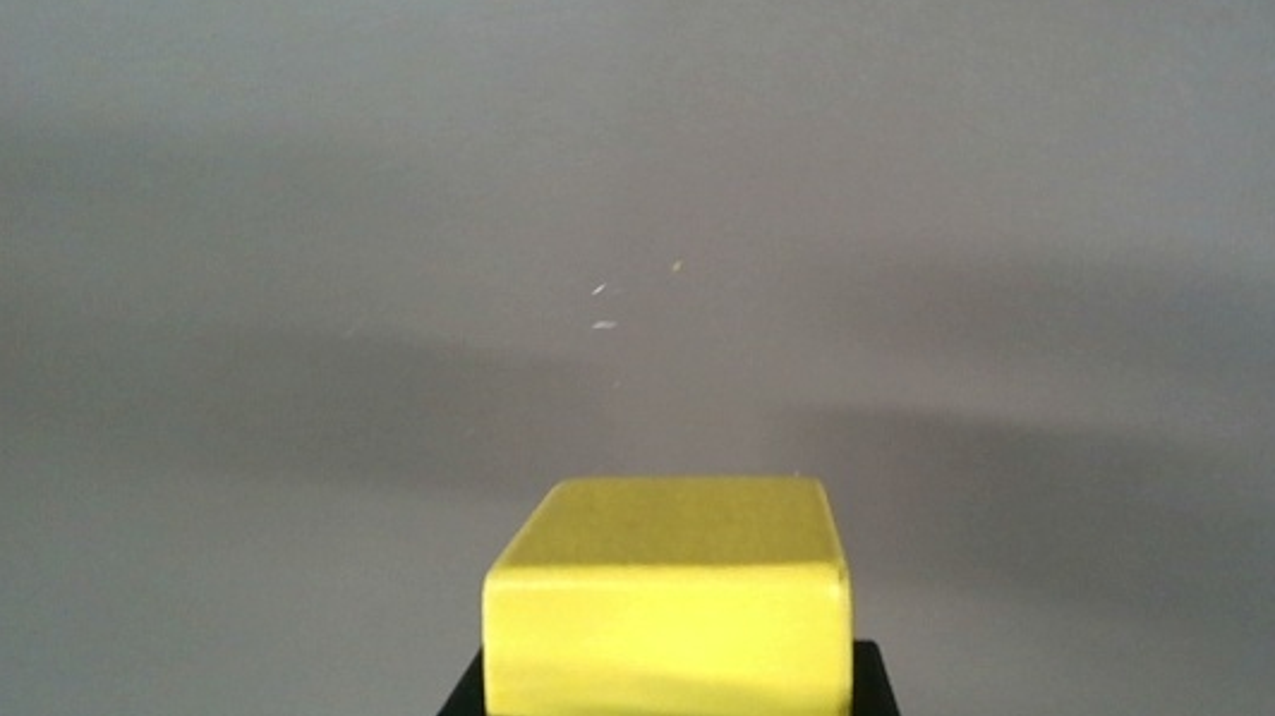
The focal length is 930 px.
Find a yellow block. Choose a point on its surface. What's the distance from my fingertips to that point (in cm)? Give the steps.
Where the fingertips would meet: at (687, 690), depth ≈ 16.4 cm
Yellow block: at (665, 614), depth ≈ 12.3 cm
Forward = object depth - fingertip depth = 12.3 - 16.4 = -4.1 cm
Right of the fingertips ≈ 0.0 cm
Down from the fingertips ≈ -2.5 cm
Straight-line distance = √(forward² + right² + down²) = √((-4.1)² + 0.0² + (-2.5)²) = 4.8 cm
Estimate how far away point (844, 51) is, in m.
0.284
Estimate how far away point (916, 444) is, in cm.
31.9
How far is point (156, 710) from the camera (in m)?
0.373
